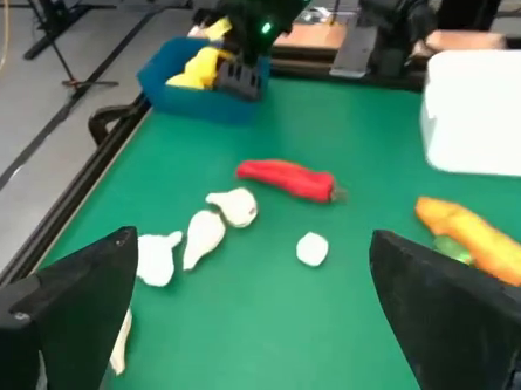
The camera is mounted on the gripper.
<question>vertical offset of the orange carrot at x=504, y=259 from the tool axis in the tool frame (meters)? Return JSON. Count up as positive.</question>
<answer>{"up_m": -0.132}</answer>
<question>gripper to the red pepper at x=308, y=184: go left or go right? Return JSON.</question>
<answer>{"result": "right"}</answer>
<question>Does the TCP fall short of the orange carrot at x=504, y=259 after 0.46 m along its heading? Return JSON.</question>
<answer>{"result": false}</answer>
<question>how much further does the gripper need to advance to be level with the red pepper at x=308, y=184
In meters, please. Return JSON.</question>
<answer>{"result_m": 0.320}</answer>
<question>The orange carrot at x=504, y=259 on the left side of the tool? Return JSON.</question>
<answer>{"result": false}</answer>
